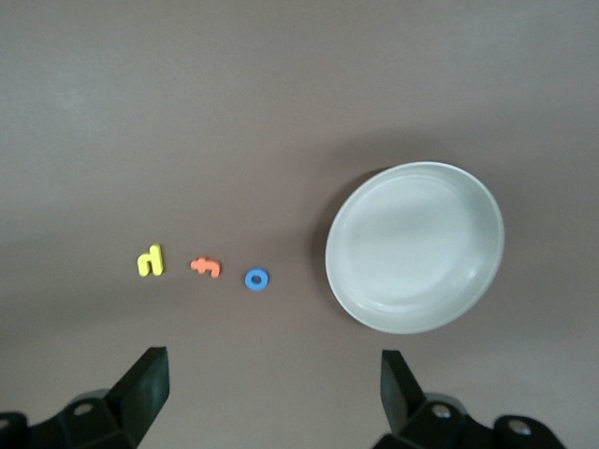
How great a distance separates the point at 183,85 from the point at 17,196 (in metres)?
0.20

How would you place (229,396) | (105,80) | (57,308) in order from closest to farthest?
(105,80) < (57,308) < (229,396)

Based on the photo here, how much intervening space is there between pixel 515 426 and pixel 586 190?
1.405 feet

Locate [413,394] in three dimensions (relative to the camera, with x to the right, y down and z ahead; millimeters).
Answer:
(35, 54, 114)

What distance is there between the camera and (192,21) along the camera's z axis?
12.90 inches

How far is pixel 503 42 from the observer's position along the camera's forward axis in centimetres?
35.8

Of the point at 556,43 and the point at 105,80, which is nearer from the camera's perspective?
the point at 105,80

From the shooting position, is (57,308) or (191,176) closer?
(191,176)

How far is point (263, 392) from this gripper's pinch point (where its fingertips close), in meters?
0.33

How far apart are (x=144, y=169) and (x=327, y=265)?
0.686 feet

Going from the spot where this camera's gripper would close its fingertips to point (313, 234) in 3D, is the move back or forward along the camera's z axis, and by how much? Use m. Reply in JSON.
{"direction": "forward", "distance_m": 0.234}

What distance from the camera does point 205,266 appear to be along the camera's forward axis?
0.39 m

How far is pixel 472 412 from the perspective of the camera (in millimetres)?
494

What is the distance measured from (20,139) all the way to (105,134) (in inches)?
3.13

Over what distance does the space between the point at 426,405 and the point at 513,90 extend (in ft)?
1.23

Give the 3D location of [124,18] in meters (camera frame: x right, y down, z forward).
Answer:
(-0.160, -0.187, 0.322)

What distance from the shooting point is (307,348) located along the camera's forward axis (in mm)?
440

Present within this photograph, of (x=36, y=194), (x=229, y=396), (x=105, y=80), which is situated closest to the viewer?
(x=105, y=80)

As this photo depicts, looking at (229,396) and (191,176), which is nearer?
(191,176)

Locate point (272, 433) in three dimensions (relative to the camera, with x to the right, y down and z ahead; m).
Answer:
(-0.038, 0.274, 0.475)

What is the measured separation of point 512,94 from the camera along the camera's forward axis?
374 millimetres

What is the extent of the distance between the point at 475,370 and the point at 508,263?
6.05 inches

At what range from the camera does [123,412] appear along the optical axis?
0.11m

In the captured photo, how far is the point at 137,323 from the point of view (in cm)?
41.0

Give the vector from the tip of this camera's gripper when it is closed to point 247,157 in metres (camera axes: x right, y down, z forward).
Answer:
(-0.044, -0.129, 0.204)

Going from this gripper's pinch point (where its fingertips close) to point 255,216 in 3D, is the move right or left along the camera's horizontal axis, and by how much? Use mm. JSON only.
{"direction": "left", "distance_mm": 39}

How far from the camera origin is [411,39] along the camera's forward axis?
34.9 cm
